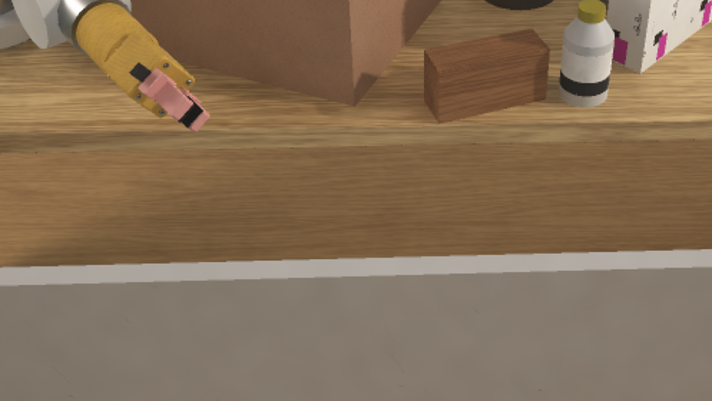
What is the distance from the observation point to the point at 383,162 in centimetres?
232.0

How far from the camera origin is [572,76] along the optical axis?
1.192 meters

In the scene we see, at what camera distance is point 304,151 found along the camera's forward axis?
236.1 cm

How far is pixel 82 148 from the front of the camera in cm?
123.0

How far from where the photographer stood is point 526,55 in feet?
3.858

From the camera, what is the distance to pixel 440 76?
1158 mm
